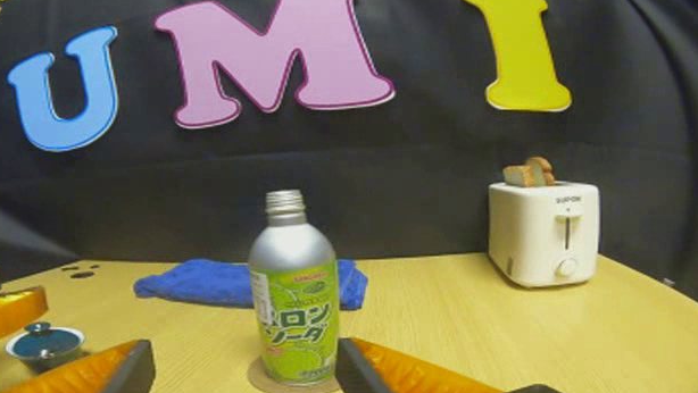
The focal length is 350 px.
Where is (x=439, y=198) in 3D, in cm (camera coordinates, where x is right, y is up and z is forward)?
(16.5, 0.0, 59.8)

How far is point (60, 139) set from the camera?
49.9cm

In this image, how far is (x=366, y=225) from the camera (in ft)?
1.99

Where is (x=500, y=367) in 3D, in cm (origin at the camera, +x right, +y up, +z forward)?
(16.0, -16.4, 25.3)

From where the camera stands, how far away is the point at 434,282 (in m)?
0.51

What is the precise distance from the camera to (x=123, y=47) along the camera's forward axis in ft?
1.54

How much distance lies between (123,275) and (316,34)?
2.008 feet

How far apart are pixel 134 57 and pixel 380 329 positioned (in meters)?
0.62

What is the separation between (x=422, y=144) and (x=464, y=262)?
243 millimetres

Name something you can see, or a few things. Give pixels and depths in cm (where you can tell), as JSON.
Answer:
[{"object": "round cork coaster", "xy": [271, 384], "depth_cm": 24.9}, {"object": "lid", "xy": [43, 342]}, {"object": "white toaster", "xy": [543, 231]}]

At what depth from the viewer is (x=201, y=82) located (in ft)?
1.67

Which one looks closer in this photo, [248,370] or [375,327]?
[248,370]

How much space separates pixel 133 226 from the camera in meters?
0.58

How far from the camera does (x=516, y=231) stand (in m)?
0.44

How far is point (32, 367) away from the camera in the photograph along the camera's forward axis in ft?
0.61

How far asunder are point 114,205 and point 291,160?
37.1 cm

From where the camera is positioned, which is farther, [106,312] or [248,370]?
[106,312]

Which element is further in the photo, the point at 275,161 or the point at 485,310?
the point at 275,161
